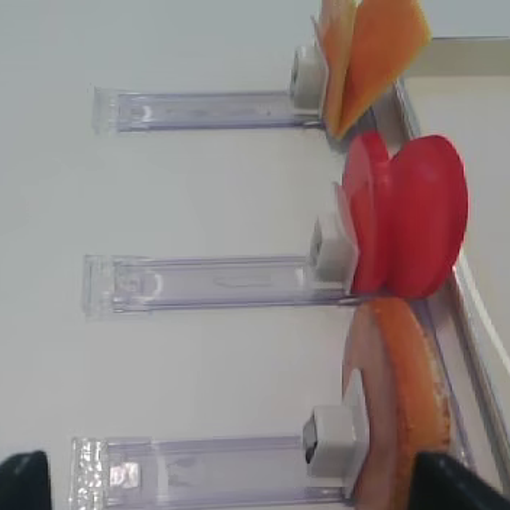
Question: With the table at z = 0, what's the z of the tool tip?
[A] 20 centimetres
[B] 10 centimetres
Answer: [A] 20 centimetres

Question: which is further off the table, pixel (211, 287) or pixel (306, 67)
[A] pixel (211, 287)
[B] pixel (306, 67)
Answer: [B] pixel (306, 67)

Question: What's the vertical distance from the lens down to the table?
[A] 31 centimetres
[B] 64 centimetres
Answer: [A] 31 centimetres

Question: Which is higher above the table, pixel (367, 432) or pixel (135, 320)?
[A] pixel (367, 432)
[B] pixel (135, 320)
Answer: [A] pixel (367, 432)

